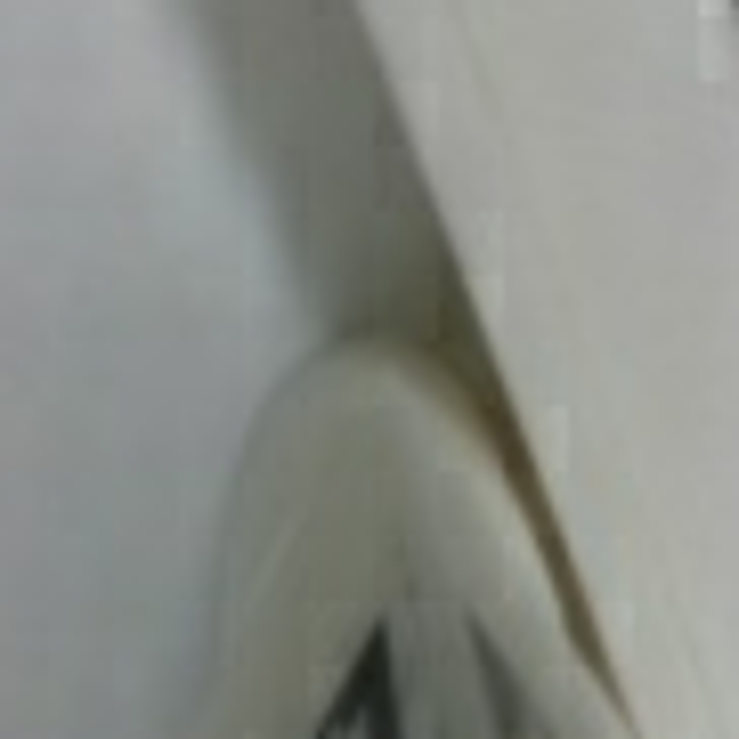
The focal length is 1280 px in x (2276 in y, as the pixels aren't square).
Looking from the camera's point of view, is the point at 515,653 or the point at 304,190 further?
the point at 304,190

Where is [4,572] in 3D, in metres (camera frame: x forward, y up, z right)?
(0.143, -0.013, -0.041)

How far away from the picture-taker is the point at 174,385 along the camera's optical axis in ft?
0.464

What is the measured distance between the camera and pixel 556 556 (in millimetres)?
126

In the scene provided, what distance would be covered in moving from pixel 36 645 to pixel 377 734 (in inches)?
2.62

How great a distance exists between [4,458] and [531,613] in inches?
2.44

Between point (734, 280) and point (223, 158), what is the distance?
0.178 ft

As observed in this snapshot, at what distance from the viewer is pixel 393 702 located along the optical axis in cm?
9.0

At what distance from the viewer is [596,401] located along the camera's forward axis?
118 millimetres

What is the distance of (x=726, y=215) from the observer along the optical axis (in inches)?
4.56

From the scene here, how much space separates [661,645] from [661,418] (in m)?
0.013

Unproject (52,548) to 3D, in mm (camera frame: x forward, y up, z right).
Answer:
(143, -11, -35)

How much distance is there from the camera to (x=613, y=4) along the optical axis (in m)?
0.112

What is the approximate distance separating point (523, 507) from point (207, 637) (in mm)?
40

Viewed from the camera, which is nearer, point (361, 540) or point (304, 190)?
point (361, 540)

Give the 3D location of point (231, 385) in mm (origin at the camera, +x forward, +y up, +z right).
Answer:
(142, -1, -15)

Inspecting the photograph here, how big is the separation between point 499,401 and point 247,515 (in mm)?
28

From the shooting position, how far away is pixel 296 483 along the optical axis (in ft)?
0.403

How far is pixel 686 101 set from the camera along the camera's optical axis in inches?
4.49

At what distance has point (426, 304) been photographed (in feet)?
0.465
